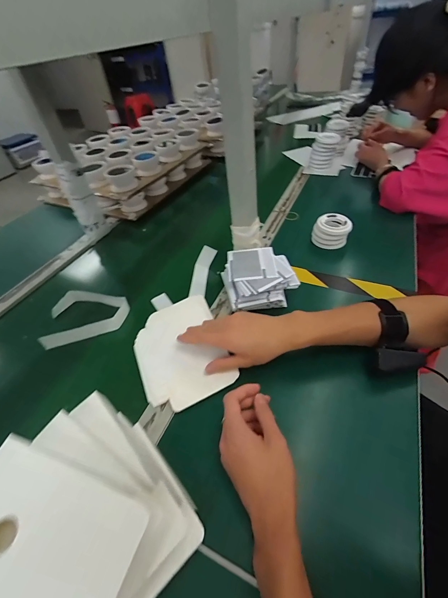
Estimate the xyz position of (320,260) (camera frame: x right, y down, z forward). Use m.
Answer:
(0.254, -0.103, 0.737)

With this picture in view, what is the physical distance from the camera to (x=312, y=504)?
0.429 m

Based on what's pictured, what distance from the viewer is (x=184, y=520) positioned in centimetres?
29.4

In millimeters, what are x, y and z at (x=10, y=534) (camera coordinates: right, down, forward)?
(-152, 165, 224)

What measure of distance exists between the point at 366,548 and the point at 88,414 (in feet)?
1.270

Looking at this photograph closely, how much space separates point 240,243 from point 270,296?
0.129m

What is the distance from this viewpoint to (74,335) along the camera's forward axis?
518mm

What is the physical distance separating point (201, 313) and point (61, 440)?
0.281m

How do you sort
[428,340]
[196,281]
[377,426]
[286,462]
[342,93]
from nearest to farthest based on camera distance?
1. [286,462]
2. [428,340]
3. [377,426]
4. [196,281]
5. [342,93]

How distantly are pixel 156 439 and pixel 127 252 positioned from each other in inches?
23.48

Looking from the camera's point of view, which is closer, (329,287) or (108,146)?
(329,287)

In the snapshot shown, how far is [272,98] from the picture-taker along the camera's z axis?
1.589 m

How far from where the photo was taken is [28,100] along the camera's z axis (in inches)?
20.79

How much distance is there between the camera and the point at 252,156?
0.450 metres

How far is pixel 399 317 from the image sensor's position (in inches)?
15.62

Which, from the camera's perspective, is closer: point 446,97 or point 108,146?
point 446,97

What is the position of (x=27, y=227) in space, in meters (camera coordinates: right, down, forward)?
(-0.827, -0.304, 1.203)

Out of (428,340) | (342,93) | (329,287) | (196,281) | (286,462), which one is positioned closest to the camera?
(286,462)

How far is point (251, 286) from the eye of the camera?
0.481 metres

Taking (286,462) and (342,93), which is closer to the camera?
(286,462)

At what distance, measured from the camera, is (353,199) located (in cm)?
82.5

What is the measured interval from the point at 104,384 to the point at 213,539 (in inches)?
9.63

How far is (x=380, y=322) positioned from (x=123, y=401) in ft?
1.251
